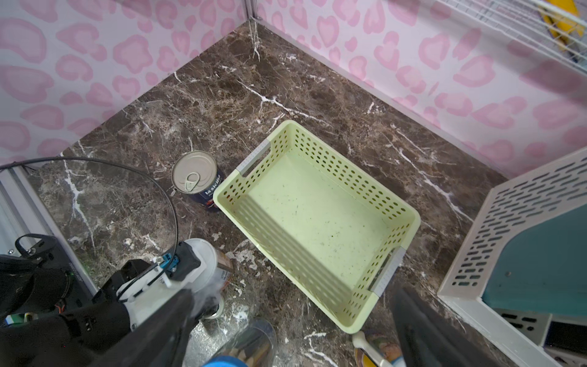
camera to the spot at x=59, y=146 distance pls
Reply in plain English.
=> The distance between the lens and the spot at x=59, y=146 is 51.2 cm.
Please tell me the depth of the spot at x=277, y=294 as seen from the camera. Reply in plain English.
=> From the viewpoint of this photo, the spot at x=277, y=294 is 37.2 cm away.
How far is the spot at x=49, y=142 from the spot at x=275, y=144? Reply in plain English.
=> The real-world distance between the spot at x=49, y=142 and the spot at x=275, y=144 is approximately 55.5 cm.
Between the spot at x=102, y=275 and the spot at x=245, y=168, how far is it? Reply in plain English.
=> Measured in 3D, the distance from the spot at x=245, y=168 to the spot at x=102, y=275 is 33.0 cm.
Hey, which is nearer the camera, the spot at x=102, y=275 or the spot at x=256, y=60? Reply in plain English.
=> Of the spot at x=102, y=275 and the spot at x=256, y=60, the lower depth value goes to the spot at x=102, y=275.
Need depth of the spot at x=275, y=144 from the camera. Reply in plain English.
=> The camera is separated from the spot at x=275, y=144 by 41.1 cm.
